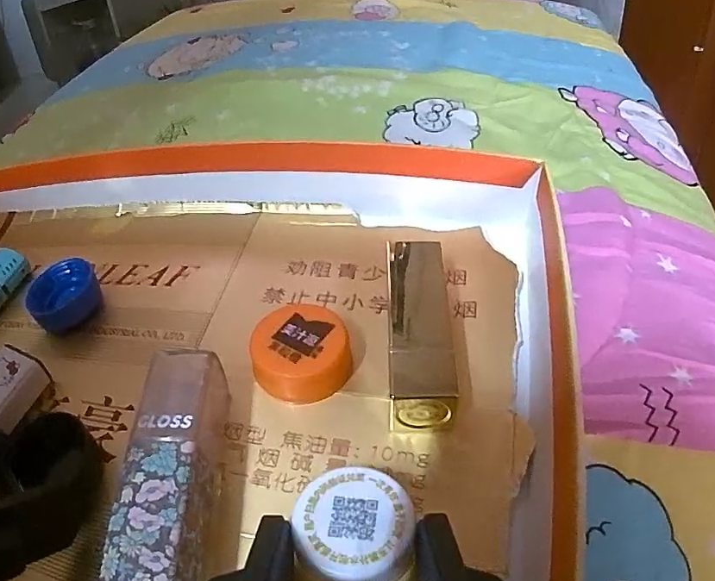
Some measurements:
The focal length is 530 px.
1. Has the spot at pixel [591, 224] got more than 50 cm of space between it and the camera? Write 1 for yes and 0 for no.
0
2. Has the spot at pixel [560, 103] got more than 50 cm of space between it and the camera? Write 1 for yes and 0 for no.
0
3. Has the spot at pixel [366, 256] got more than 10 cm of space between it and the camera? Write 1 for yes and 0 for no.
1
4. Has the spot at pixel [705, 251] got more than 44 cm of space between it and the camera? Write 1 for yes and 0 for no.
0
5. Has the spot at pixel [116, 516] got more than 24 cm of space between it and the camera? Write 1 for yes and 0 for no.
0
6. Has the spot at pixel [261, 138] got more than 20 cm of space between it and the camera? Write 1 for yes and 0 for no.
1
